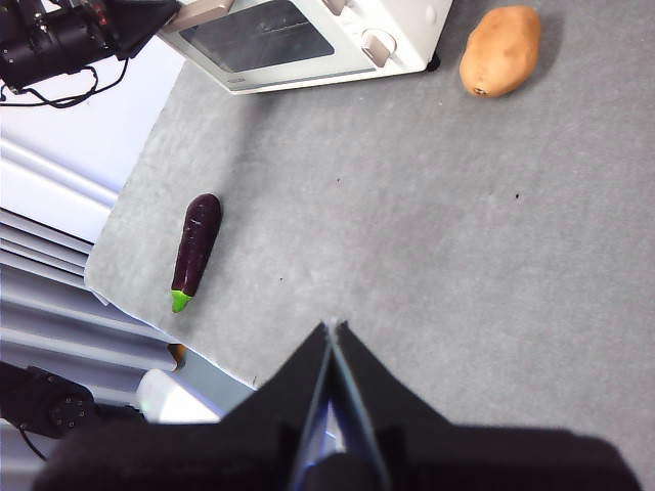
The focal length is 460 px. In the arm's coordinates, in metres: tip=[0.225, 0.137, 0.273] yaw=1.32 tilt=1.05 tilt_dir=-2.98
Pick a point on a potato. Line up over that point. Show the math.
Potato: at (501, 55)
Going straight down, the gripper lands at: (550, 450)
Error right in the image ≈ 0.045 m (as if seen from straight overhead; perspective puts the point's pixel left of the landing spot)
Error up in the image ≈ 0.313 m
Image right, in the arm's axes = (cos(yaw), sin(yaw)) = (cos(1.32), sin(1.32)) = (0.248, 0.969)
Image up, in the arm's axes = (-sin(yaw), cos(yaw)) = (-0.969, 0.248)
Move = error right × image right + error up × image up = 0.045 × (0.248, 0.969) + 0.313 × (-0.969, 0.248) = (-0.292, 0.121) m
Goal = tip + move = (0.225, 0.137) + (-0.292, 0.121) = (-0.067, 0.258) m
Distance to move = √((-0.292)² + 0.121²) = 0.316 m
Lined up before the move (within 0.02 m)? 0.316 ≥ 0.02, so no
